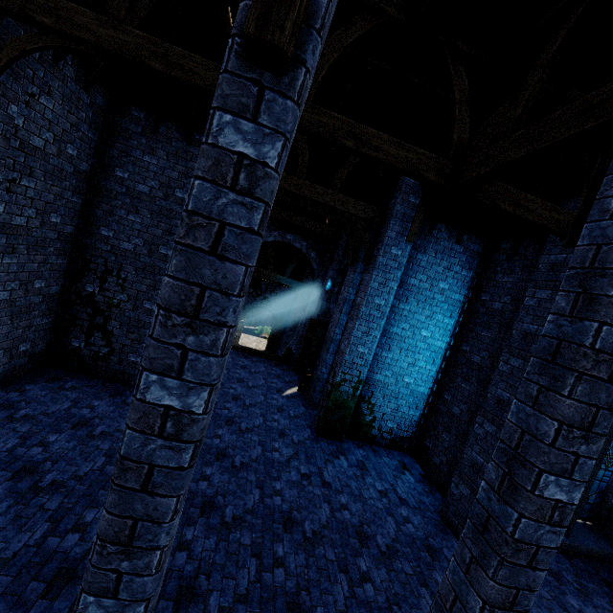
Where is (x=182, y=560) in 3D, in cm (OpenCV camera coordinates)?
(-179, 367, 443)

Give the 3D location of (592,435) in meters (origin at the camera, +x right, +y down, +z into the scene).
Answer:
(2.22, 1.00, 2.38)

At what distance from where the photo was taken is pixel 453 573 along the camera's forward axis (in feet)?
9.37

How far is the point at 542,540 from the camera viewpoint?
8.09ft

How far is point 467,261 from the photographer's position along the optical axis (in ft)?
30.4

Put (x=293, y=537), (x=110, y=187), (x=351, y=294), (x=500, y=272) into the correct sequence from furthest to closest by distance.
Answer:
(x=351, y=294) → (x=500, y=272) → (x=110, y=187) → (x=293, y=537)

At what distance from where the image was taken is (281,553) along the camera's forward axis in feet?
16.6

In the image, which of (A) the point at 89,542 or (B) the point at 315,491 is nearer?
(A) the point at 89,542

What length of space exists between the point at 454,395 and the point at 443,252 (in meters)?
4.18

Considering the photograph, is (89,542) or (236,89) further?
(89,542)

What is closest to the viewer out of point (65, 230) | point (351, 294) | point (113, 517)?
point (113, 517)

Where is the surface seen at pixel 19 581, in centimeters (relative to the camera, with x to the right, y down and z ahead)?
(-337, 324, 361)

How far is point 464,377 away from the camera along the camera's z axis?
28.4 ft

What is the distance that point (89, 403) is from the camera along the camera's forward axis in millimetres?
7254

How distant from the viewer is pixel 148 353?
6.30 ft

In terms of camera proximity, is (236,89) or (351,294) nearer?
(236,89)

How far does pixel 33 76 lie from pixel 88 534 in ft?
24.8

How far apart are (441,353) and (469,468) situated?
349 centimetres

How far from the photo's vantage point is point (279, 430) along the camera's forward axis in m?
8.81

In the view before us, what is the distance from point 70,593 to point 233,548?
209 centimetres

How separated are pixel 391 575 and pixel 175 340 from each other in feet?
19.8

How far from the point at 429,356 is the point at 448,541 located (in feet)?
15.3

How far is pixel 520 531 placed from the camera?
96.3 inches
